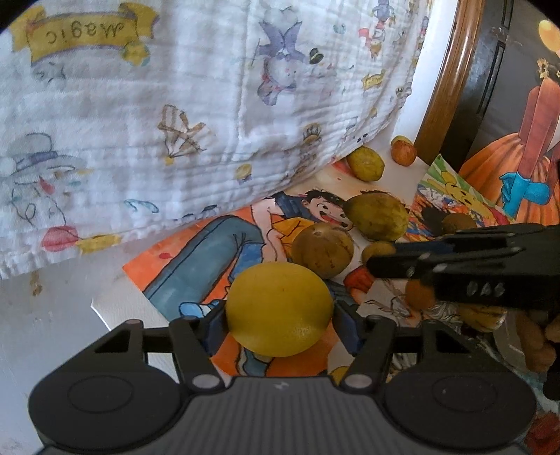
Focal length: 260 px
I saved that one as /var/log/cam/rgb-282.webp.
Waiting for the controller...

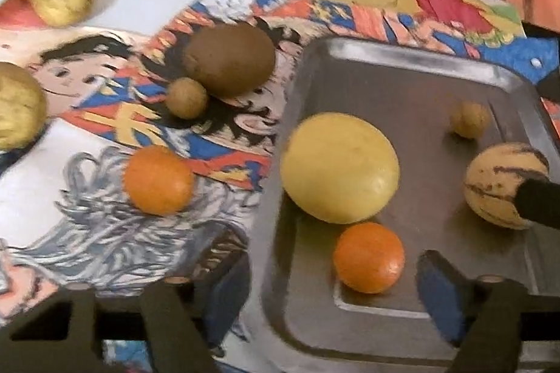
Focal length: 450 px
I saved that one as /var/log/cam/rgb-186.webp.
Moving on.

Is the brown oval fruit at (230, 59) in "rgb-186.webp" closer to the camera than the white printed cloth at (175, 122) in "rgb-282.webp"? nope
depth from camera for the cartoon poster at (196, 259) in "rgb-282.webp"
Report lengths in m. 0.191 m
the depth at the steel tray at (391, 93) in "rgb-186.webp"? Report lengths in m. 0.354 m
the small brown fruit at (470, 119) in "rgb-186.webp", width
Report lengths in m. 0.027 m
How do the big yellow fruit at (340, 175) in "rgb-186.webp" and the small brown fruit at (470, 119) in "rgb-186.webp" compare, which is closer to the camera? the big yellow fruit
